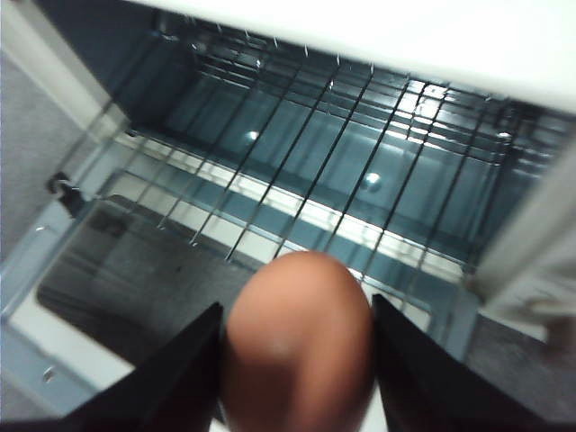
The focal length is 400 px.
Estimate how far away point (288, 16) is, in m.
0.110
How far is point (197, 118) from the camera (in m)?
0.339
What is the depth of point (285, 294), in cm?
10.0
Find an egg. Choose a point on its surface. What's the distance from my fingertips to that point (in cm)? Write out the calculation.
Where the fingertips would meet: pixel (298, 312), depth ≈ 12.3 cm
Egg: pixel (297, 373), depth ≈ 9.2 cm
Forward = object depth − fingertip depth = 9.2 − 12.3 = -3.1 cm
Right of the fingertips ≈ 0.0 cm
Down from the fingertips ≈ 0.6 cm
Straight-line distance = √(forward² + right² + down²) = √((-3.1)² + 0.0² + 0.6²) = 3.2 cm
